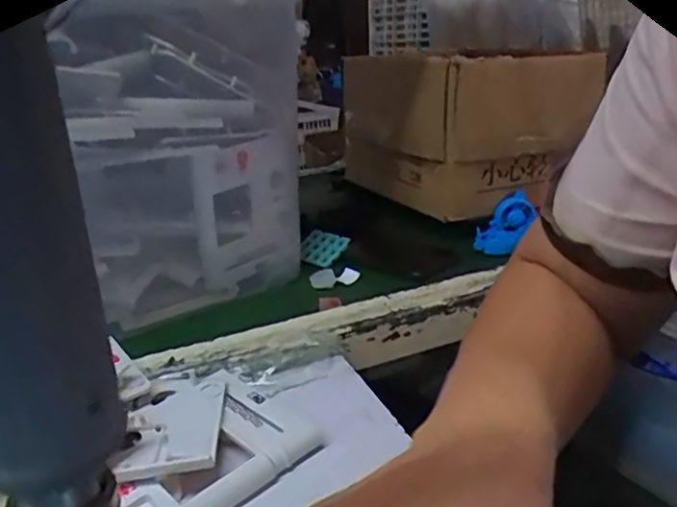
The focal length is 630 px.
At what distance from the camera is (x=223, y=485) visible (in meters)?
0.39

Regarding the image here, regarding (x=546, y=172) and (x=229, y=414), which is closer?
(x=229, y=414)

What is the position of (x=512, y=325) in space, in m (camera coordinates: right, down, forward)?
(0.095, 0.039, 0.347)

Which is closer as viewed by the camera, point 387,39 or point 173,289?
point 173,289

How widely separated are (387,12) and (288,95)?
5.091 feet

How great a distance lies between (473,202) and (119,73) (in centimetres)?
41.3

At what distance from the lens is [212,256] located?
626mm

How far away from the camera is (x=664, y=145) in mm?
290

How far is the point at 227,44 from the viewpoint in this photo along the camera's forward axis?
0.64 meters

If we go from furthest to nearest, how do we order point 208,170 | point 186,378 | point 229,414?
point 208,170 → point 186,378 → point 229,414

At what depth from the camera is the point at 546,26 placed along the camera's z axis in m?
1.40

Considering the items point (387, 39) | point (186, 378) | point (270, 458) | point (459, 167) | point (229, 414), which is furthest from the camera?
point (387, 39)

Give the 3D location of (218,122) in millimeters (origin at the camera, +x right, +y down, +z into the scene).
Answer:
(-110, -121, 585)

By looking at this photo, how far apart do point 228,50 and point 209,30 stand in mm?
26

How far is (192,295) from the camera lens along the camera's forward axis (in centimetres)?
63.4

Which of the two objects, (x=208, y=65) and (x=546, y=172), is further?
(x=546, y=172)

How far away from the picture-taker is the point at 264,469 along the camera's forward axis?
1.319 feet

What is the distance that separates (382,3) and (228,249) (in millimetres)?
1691

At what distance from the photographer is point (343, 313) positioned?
589 mm

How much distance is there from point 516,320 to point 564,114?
492 mm

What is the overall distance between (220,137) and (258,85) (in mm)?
87

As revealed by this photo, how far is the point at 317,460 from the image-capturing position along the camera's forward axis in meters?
0.43

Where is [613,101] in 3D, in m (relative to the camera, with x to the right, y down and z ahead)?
(0.141, -0.078, 0.326)
